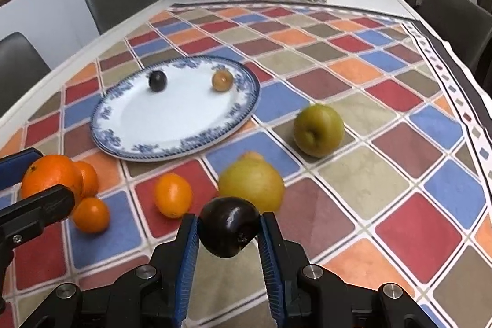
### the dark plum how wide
I'd estimate 27 millimeters.

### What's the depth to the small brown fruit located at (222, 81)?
Depth: 331 millimeters.

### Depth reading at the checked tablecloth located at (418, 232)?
The camera is 178 millimeters from the checked tablecloth.

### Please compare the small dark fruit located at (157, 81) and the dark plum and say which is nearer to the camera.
Pretty sure it's the dark plum.

